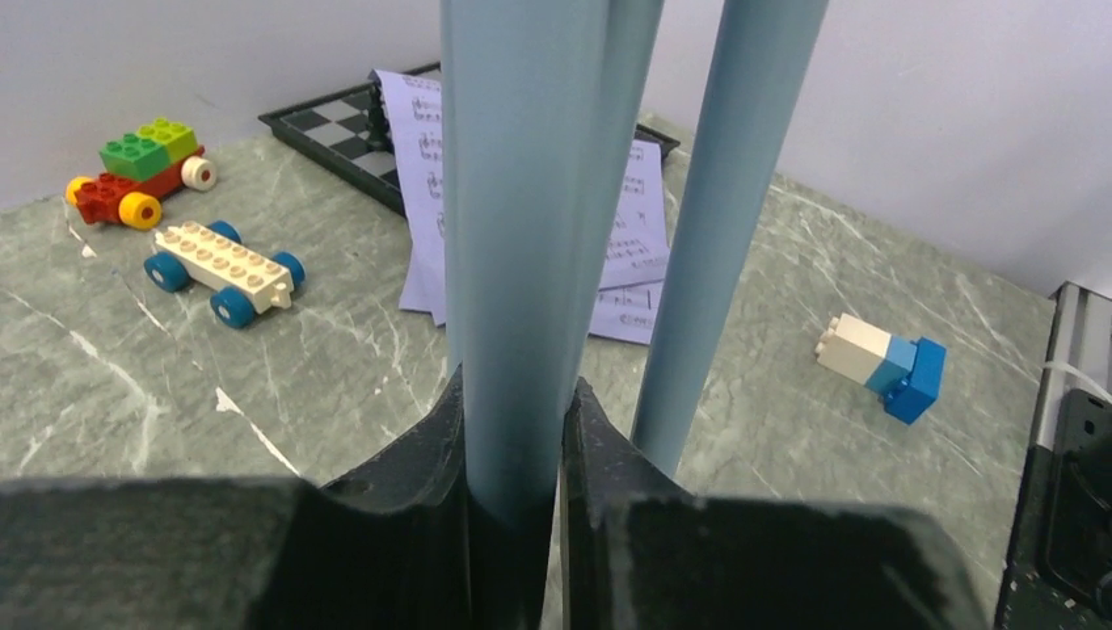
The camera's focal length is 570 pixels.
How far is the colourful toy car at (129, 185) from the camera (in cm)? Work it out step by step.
Real size: about 10.8 cm
Edges: (83, 217), (196, 140)
Size in pixels = sqrt((196 - 83)^2 + (217 - 140)^2) = 137 px
Depth = focal length * real size / size in pixels = 570 * 10.8 / 137 = 44.9 cm
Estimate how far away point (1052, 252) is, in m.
0.566
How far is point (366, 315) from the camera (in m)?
0.415
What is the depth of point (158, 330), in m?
0.380
